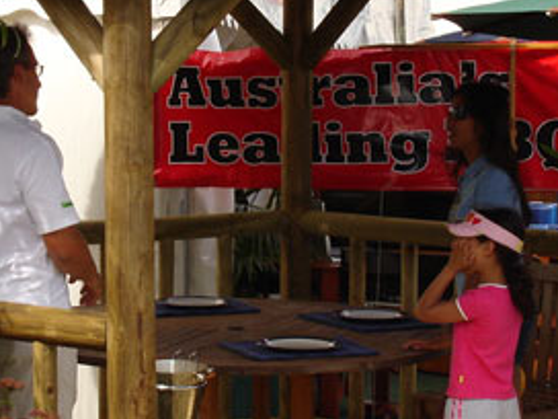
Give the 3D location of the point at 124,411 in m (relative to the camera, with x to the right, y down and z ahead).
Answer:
(-0.48, 0.63, 5.07)

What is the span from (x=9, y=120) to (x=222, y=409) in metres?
3.31

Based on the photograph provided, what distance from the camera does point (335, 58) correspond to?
31.1 ft

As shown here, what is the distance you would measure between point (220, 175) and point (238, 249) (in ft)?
3.65

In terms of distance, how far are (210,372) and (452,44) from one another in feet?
15.0

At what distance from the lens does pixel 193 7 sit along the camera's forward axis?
5.23 metres

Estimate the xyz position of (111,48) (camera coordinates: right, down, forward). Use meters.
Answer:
(-0.52, -0.50, 5.03)

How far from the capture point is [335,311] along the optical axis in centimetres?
741

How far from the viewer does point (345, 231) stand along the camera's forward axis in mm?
8689

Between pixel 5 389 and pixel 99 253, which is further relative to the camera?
pixel 99 253

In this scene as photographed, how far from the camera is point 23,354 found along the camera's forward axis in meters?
5.85

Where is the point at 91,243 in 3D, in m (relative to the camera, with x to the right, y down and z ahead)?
(-0.97, 0.18, 8.42)

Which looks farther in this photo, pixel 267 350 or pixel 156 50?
pixel 267 350

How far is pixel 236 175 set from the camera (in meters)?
9.20

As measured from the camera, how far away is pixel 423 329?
6.87 metres

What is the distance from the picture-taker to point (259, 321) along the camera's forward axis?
722 centimetres

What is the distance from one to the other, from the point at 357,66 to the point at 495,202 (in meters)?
3.29

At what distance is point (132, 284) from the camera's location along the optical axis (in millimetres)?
5054

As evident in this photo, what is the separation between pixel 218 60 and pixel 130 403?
461 centimetres

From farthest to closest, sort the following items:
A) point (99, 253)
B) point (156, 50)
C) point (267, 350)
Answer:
1. point (99, 253)
2. point (267, 350)
3. point (156, 50)

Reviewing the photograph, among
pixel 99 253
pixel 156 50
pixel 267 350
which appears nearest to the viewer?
pixel 156 50

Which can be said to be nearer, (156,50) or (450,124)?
(156,50)

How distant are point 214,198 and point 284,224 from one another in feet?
2.12
